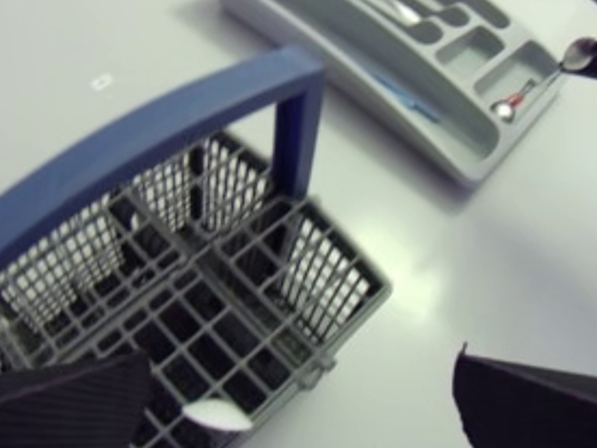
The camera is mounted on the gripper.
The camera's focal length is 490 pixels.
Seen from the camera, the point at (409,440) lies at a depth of 306 millimeters.
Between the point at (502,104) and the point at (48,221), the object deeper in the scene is the point at (502,104).
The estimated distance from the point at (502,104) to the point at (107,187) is 467 millimeters.
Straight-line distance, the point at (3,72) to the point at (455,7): 508 millimeters.
